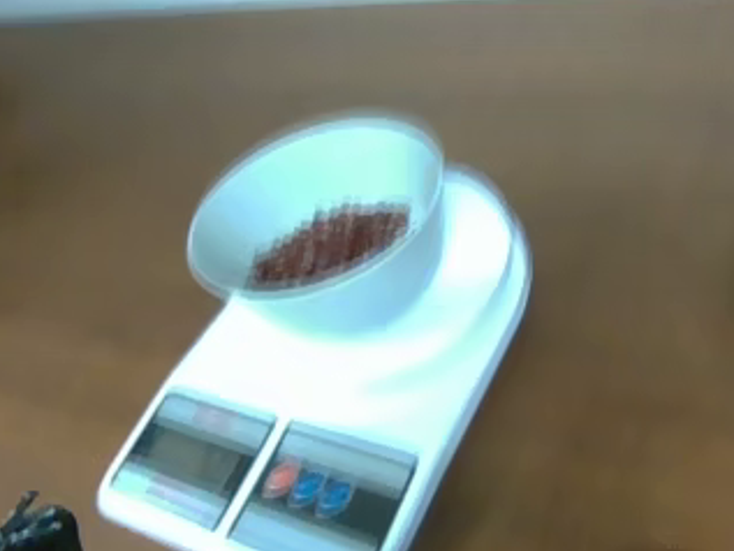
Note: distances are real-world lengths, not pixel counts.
The Euclidean distance from point [98, 241] to point [665, 327] measures 38 centimetres.
Seen from the camera, of point [556, 112] and point [147, 105] the further one is point [147, 105].
In this image, the depth of point [17, 403] is roughly 44 centimetres.
From the viewpoint of this photo, point [218, 59] is 71 centimetres away.
From the look of it, point [325, 184] is 40 centimetres from the camera.
